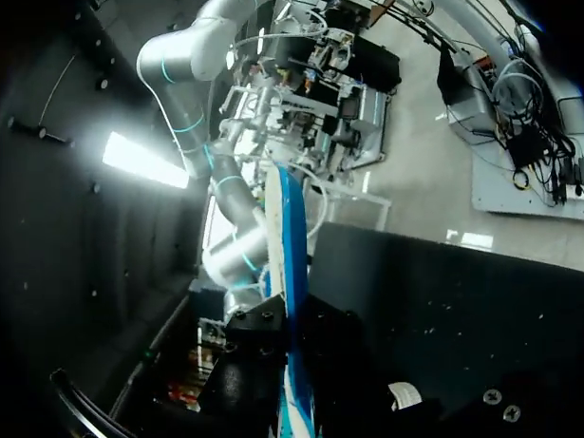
<question>What's the 3D distance the point at (301,141) to the point at (386,297)? Measure in m. Answer in JSON.</question>
<answer>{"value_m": 3.95}</answer>
<question>What's the 3D distance the point at (236,97) to the point at (257,291)? Measure in m. Answer in JSON.</question>
<answer>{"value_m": 5.29}</answer>
<question>What's the 3D distance the point at (442,123) to the point at (423,368)? Measure in m. Answer in JSON.</question>
<answer>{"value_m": 1.35}</answer>
<question>For this image, is the point at (236,97) less than 11 metres away from the camera? Answer in JSON.</question>
<answer>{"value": true}</answer>
<question>How far is the point at (257,291) from me, looking through this camera? Measure in m. Answer in JSON.</question>
<answer>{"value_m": 0.42}</answer>
<question>From the camera, how far is the point at (442,123)? Measure in m. Answer in JSON.</question>
<answer>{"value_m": 0.91}</answer>
